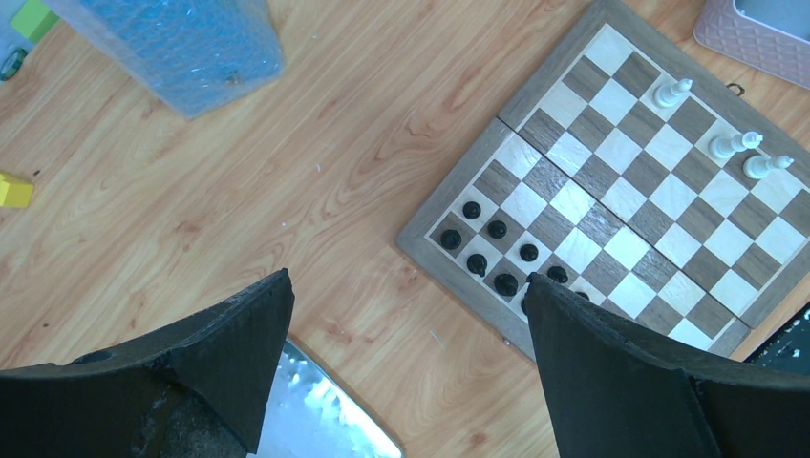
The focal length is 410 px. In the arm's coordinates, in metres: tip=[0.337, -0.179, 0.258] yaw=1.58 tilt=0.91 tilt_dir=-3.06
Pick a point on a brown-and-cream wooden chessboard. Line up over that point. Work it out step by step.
Brown-and-cream wooden chessboard: at (673, 236)
Going straight down, the gripper lands at: (432, 256)
Offset right in the picture ~ 0.207 m
Offset up in the picture ~ 0.020 m
Picture right, in the arm's axes = (cos(yaw), sin(yaw)) = (cos(1.58), sin(1.58)) = (-0.009, 1.000)
Picture up, in the arm's axes = (-sin(yaw), cos(yaw)) = (-1.000, -0.009)
Move = offset right * picture right + offset up * picture up = 0.207 * (-0.009, 1.000) + 0.020 * (-1.000, -0.009) = (-0.022, 0.207) m
Goal = tip + move = (0.337, -0.179) + (-0.022, 0.207) = (0.315, 0.028) m
Distance to move = sqrt((-0.022)**2 + 0.207**2) = 0.208 m
Lined up before moving (within 0.02 m)? 0.208 >= 0.02, so no
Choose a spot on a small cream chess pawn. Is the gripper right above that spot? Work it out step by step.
Small cream chess pawn: at (724, 145)
Going straight down, the gripper lands at: (432, 256)
Offset right in the picture ~ 0.241 m
Offset up in the picture ~ 0.096 m
Picture right, in the arm's axes = (cos(yaw), sin(yaw)) = (cos(1.58), sin(1.58)) = (-0.009, 1.000)
Picture up, in the arm's axes = (-sin(yaw), cos(yaw)) = (-1.000, -0.009)
Move = offset right * picture right + offset up * picture up = 0.241 * (-0.009, 1.000) + 0.096 * (-1.000, -0.009) = (-0.098, 0.240) m
Goal = tip + move = (0.337, -0.179) + (-0.098, 0.240) = (0.239, 0.061) m
Distance to move = sqrt((-0.098)**2 + 0.240**2) = 0.259 m
Lined up (within 0.02 m)? 0.259 >= 0.02, so no
